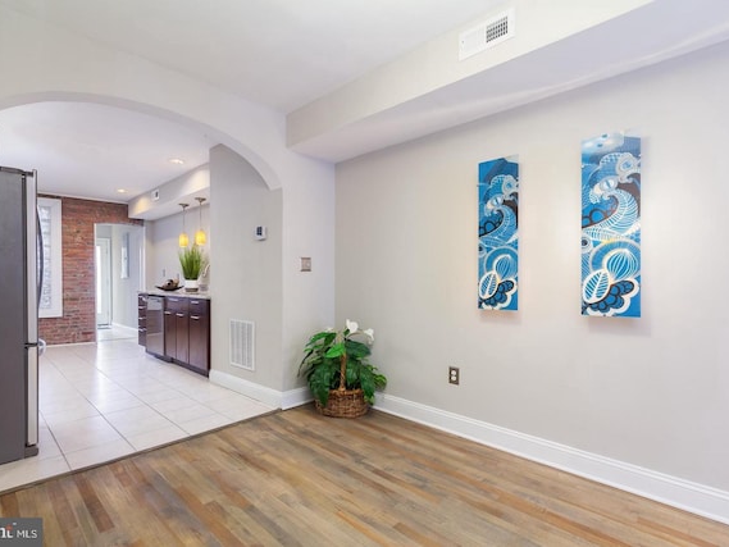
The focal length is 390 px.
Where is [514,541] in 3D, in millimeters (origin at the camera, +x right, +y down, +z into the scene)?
(681, 1218, 1780)

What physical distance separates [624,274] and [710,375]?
624 millimetres

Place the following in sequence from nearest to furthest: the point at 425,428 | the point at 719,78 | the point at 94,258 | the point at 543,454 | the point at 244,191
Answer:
the point at 719,78, the point at 543,454, the point at 425,428, the point at 244,191, the point at 94,258

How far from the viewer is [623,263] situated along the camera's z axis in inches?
85.8

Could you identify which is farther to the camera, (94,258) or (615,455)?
(94,258)

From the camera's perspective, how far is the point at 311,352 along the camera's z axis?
360 cm

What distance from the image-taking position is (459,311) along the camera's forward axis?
117 inches

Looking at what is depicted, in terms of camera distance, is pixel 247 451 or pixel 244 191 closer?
pixel 247 451

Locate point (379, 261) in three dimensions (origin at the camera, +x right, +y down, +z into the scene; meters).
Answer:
(0.14, -0.10, 3.50)

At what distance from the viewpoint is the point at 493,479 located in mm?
2302

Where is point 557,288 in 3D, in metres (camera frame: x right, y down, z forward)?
(1.22, 0.10, 2.48)

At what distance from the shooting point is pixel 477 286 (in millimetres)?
2855

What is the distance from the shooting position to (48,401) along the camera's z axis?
12.2 ft

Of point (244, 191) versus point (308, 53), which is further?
point (244, 191)

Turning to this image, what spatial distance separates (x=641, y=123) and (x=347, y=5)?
1.73m

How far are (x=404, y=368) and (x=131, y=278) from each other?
24.8 feet

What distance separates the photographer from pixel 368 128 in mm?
2998

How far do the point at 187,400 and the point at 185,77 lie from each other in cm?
281

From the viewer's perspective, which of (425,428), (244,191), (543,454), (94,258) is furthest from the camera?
(94,258)

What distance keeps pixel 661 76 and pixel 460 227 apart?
1.41 m

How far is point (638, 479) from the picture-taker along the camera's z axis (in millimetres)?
2155

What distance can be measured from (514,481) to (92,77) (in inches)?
139

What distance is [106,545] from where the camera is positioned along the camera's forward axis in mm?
1729
